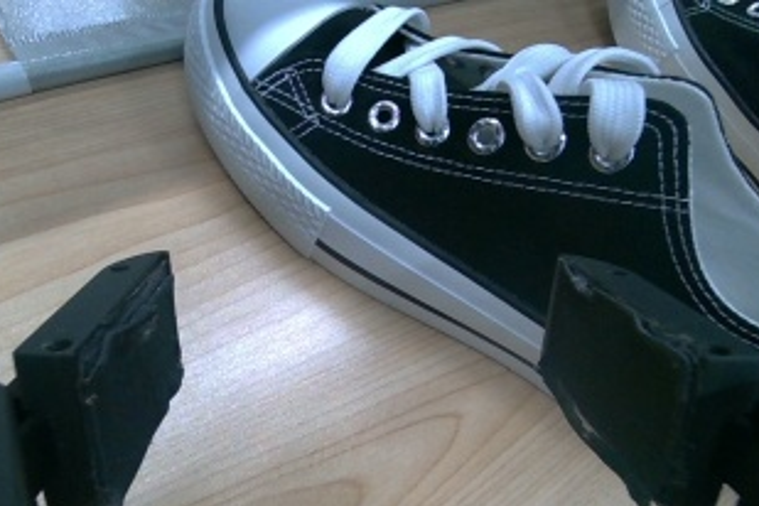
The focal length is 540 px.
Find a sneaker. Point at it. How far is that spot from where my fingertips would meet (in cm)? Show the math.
Where the fingertips would meet: at (352, 272), depth ≈ 10.8 cm
Sneaker: at (443, 160), depth ≈ 15.3 cm
Forward = object depth − fingertip depth = 15.3 − 10.8 = 4.5 cm
Right of the fingertips ≈ 2.8 cm
Down from the fingertips ≈ -3.4 cm
Straight-line distance = √(forward² + right² + down²) = √(4.5² + 2.8² + (-3.4)²) = 6.3 cm
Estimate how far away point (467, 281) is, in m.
0.159
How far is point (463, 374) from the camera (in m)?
0.178
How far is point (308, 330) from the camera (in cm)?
17.3
